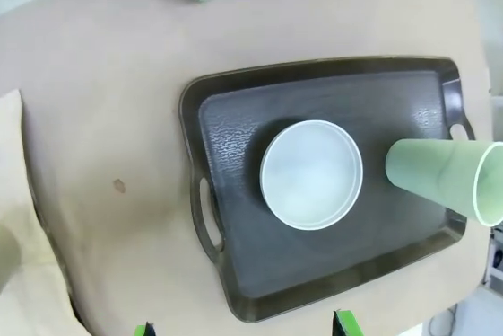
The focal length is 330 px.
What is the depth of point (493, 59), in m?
1.523
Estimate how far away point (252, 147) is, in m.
0.355
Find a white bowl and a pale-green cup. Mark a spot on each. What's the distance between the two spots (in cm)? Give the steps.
White bowl: at (310, 175), depth ≈ 37.5 cm
Pale-green cup: at (453, 179), depth ≈ 29.3 cm
Offset in the image plane ≈ 13.8 cm
Depth offset = 37.5 − 29.3 = 8.2 cm
Total distance = √(offset in the image plane² + depth offset²) = √(13.8² + 8.2²) = 16.1 cm
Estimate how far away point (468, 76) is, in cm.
43.1
